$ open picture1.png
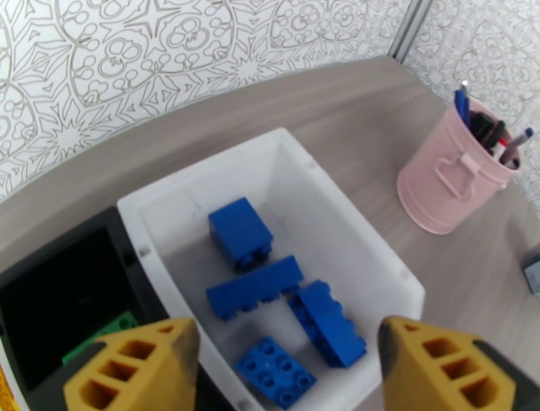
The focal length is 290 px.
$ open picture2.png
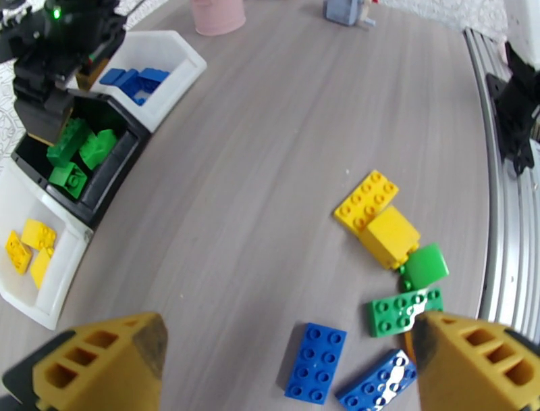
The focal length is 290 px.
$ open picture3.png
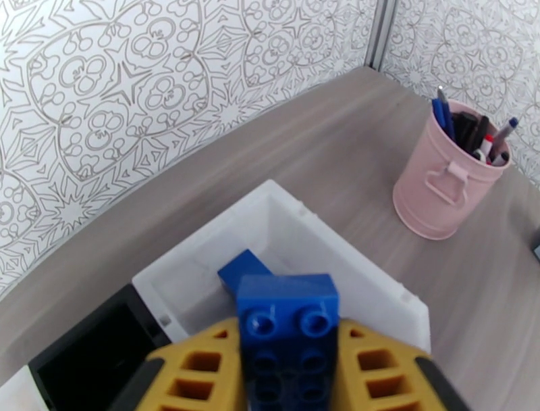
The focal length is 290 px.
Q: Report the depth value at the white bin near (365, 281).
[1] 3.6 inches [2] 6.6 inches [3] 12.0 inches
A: [2] 6.6 inches
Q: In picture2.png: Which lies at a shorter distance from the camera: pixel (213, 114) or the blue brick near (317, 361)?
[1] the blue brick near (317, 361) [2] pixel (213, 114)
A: [1] the blue brick near (317, 361)
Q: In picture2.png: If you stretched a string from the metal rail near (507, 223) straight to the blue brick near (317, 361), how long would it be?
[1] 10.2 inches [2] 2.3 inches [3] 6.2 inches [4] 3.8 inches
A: [1] 10.2 inches
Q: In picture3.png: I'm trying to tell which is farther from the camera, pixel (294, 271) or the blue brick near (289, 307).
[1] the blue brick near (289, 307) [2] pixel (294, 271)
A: [2] pixel (294, 271)
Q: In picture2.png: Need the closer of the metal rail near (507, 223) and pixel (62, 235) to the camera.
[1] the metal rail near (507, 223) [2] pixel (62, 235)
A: [2] pixel (62, 235)
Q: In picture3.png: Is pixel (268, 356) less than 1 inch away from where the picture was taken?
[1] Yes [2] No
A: [2] No
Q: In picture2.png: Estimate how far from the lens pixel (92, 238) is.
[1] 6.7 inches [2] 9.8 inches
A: [2] 9.8 inches
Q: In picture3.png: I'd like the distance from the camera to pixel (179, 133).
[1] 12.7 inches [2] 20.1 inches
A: [1] 12.7 inches
